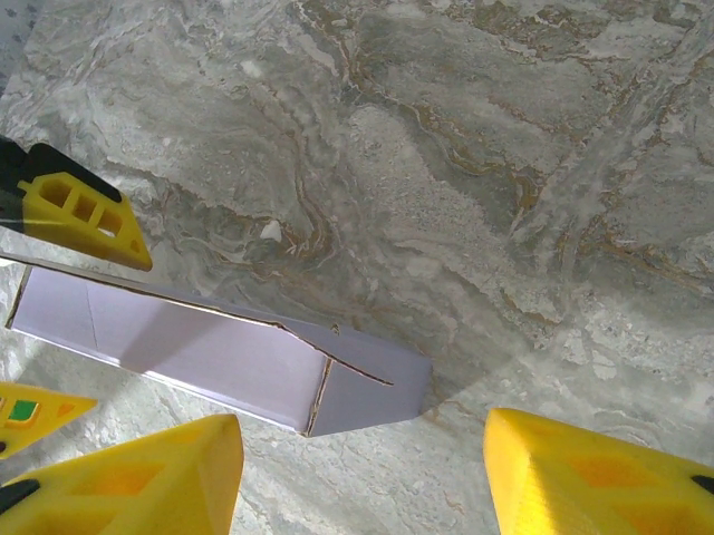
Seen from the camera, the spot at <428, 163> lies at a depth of 32.4 centimeters.
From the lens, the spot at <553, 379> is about 25.6 centimeters away.
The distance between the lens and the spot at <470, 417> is 26.8 centimeters.
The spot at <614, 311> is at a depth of 25.3 centimeters.
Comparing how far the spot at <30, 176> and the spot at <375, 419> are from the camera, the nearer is the spot at <30, 176>.
